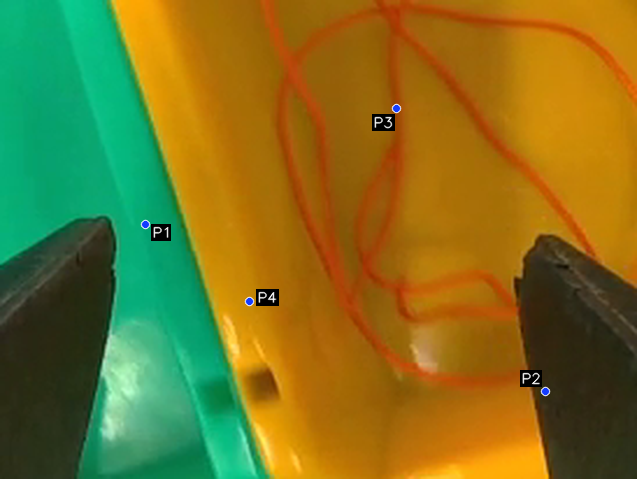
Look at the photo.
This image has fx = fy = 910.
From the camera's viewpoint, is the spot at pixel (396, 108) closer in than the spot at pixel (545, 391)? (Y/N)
N
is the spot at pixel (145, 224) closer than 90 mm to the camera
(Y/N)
N
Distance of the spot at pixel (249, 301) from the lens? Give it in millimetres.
172
